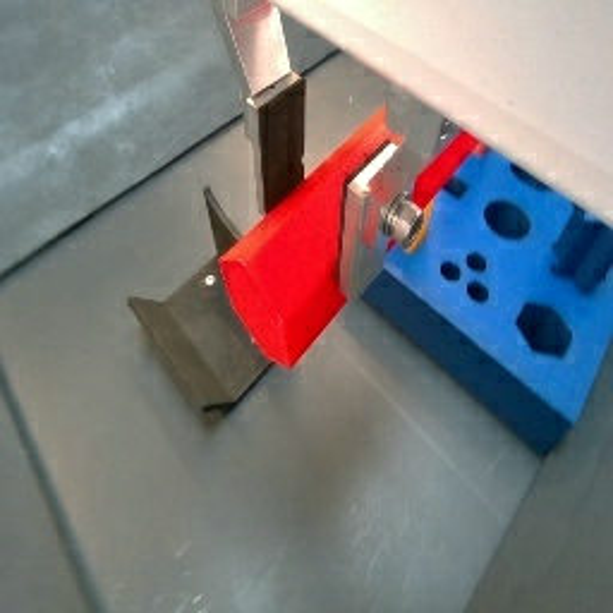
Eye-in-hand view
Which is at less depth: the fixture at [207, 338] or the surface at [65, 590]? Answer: the surface at [65, 590]
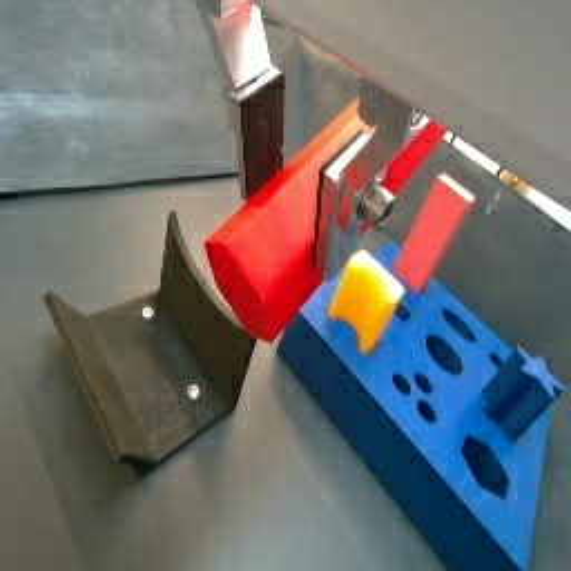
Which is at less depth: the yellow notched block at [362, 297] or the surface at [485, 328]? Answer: the yellow notched block at [362, 297]
